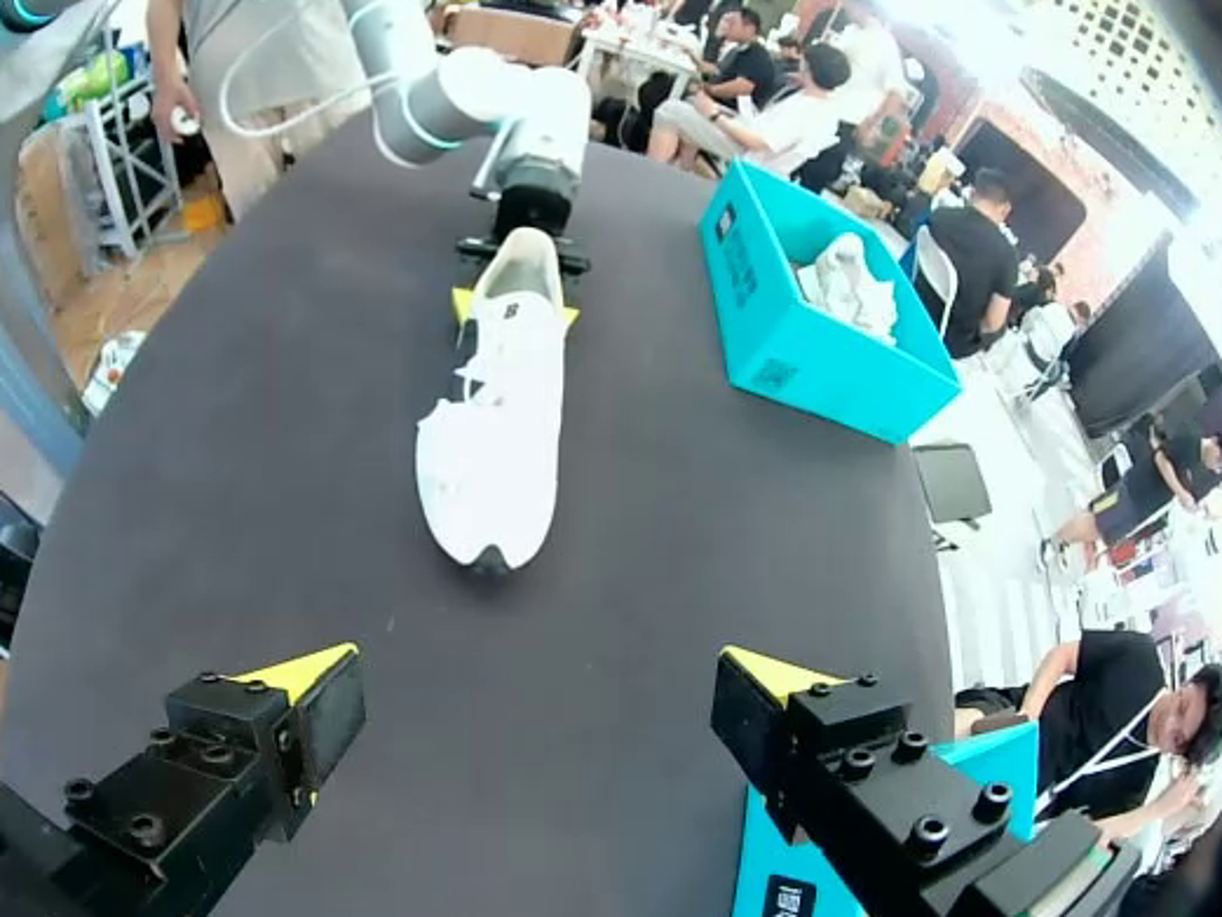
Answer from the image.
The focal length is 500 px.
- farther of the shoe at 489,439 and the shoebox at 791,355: the shoebox
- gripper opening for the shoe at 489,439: 86 millimetres
